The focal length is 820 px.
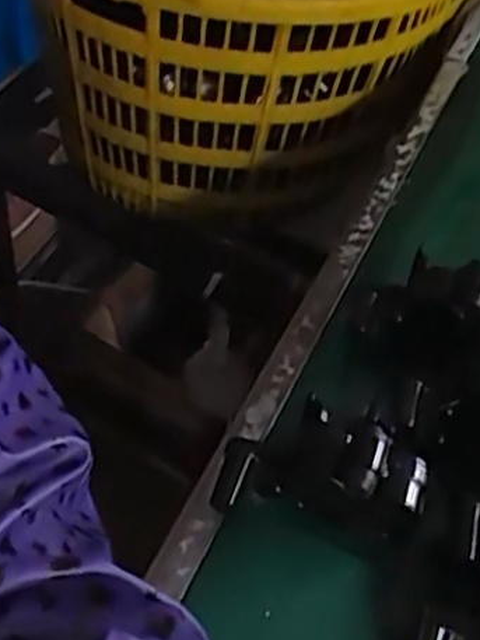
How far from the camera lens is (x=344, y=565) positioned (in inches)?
15.37

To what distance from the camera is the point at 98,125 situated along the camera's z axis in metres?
0.821

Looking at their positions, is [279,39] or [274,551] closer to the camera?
[274,551]

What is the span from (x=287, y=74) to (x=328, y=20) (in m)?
0.086

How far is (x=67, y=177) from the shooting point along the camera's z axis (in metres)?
0.951

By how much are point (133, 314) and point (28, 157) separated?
1.318 feet

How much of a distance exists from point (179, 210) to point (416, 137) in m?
0.304

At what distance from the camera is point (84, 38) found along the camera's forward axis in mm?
749

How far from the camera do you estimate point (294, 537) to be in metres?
0.397

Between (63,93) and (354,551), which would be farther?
(63,93)

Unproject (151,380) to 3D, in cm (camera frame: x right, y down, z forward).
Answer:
(-12.8, 8.7, 119.0)

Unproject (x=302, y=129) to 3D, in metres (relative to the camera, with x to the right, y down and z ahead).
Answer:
(0.060, -0.182, 0.781)

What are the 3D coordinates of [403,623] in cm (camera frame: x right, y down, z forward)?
(7.0, 13.1, 37.0)

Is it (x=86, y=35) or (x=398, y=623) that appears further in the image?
(x=86, y=35)

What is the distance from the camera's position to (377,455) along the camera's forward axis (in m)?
0.359

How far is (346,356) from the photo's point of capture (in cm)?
45.9

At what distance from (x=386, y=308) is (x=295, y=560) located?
0.153m

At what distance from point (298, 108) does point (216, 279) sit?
198mm

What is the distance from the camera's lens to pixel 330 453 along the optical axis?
379 millimetres

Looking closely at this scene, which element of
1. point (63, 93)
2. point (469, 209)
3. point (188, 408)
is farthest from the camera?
point (188, 408)

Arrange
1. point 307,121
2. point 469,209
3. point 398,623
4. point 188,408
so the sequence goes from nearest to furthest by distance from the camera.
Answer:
point 398,623, point 469,209, point 307,121, point 188,408

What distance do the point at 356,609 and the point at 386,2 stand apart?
50.4cm

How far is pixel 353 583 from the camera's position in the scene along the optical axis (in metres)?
0.384
